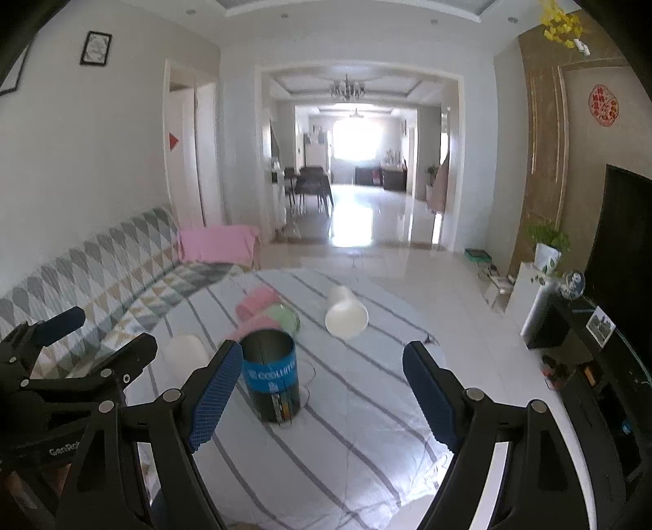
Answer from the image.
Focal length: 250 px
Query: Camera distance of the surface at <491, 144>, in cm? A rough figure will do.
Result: 193 centimeters.
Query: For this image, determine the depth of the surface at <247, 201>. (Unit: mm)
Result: 2595 millimeters.
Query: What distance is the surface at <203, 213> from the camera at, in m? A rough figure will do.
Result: 2.60 meters.
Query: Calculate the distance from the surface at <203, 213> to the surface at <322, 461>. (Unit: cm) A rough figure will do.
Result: 290 centimeters.
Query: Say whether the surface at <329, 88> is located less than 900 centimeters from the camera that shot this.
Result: Yes.
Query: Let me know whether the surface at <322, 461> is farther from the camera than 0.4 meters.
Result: No.
